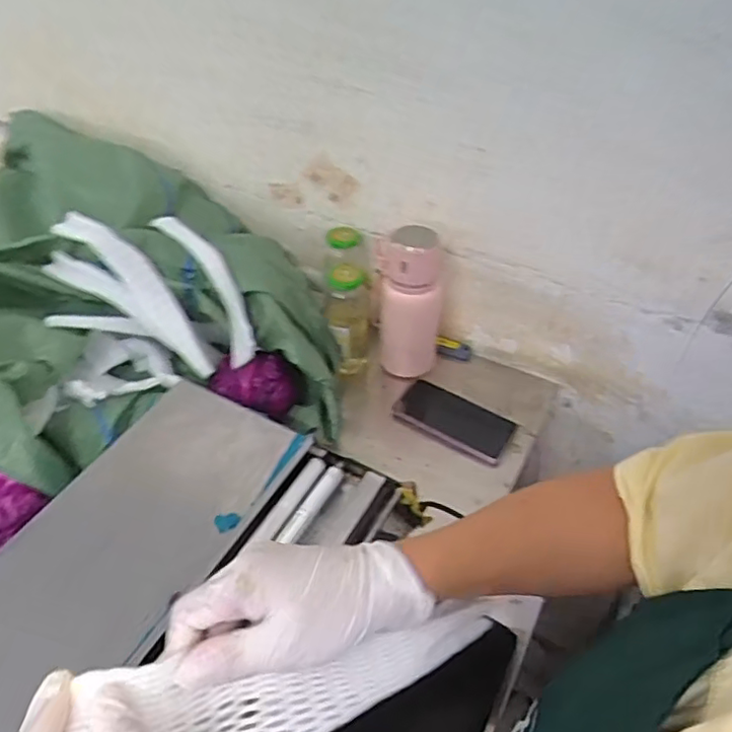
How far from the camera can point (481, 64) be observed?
2.053 feet

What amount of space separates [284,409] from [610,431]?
1.531 ft

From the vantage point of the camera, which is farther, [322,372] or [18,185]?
[18,185]

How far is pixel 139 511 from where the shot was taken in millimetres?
577

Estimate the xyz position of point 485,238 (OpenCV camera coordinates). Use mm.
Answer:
(147, -157, 768)

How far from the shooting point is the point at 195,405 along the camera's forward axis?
634 millimetres

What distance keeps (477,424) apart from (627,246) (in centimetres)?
27.9

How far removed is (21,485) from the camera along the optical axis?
0.622 metres

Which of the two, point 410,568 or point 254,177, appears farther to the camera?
point 254,177

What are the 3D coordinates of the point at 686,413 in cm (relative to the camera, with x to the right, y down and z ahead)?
(42.0, 6.2, 81.5)

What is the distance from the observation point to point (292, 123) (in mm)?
779

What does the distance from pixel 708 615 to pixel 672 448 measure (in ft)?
0.504

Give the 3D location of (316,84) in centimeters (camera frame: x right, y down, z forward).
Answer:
(-5.7, -32.6, 72.0)

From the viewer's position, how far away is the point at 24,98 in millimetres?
1024

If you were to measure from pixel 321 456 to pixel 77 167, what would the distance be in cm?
57.3

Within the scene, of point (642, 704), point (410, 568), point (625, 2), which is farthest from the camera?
point (625, 2)

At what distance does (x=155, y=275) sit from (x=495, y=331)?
1.471 feet

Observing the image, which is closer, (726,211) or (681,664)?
(681,664)

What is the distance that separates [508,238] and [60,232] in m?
0.531

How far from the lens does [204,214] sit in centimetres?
84.5

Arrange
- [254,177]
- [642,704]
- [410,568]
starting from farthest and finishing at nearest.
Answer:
1. [254,177]
2. [410,568]
3. [642,704]

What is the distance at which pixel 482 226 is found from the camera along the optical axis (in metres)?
0.760

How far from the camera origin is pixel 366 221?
82.5cm
